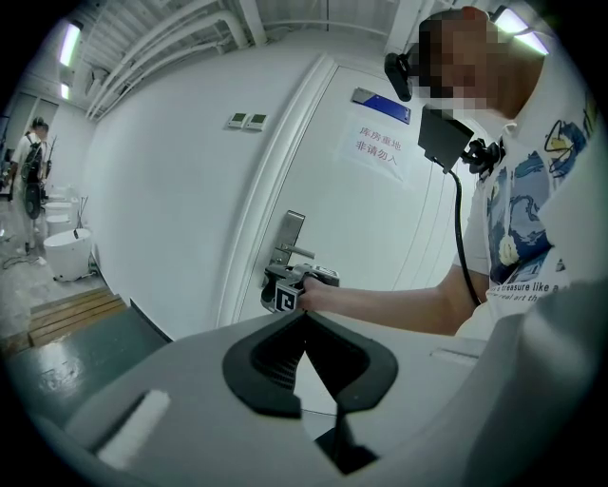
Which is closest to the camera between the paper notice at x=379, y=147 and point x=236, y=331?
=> point x=236, y=331
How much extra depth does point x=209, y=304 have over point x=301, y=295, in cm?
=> 33.9
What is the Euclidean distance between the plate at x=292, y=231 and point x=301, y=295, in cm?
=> 31.9
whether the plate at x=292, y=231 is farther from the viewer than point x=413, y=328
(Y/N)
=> Y
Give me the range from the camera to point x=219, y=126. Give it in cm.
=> 53.8
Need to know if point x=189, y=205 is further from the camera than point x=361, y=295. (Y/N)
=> Y
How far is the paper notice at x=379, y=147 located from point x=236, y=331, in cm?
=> 69.2
